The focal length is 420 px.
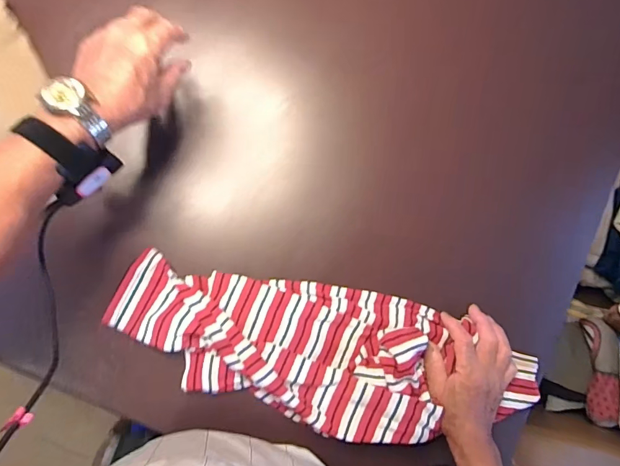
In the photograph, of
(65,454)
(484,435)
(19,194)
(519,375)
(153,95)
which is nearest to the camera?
(19,194)

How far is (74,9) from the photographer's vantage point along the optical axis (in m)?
0.54

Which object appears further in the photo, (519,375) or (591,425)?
(591,425)

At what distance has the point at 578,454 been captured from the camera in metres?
0.80

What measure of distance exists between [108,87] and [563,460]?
3.171ft

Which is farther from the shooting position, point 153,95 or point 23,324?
point 23,324

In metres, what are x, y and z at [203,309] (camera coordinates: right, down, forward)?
(-0.130, 0.093, 0.509)

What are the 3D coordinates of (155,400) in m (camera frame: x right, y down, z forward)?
(-0.195, 0.212, 0.530)

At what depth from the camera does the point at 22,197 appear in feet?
1.14

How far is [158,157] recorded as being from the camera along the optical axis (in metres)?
0.57

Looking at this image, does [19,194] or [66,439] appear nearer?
[19,194]

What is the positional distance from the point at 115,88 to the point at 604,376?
950 millimetres

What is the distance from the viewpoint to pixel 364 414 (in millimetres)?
518

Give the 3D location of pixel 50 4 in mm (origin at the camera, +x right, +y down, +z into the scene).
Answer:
(-334, -294, 532)

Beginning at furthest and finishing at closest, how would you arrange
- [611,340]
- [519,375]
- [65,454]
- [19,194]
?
[65,454], [611,340], [519,375], [19,194]

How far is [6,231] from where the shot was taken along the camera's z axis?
343mm

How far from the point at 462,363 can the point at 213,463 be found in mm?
320

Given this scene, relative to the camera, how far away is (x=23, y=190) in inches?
13.63

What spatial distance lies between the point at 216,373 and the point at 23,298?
0.873 feet

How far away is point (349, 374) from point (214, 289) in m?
0.20

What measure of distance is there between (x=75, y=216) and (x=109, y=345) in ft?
0.55

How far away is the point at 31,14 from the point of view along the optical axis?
0.53 meters

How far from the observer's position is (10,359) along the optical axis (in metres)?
0.53
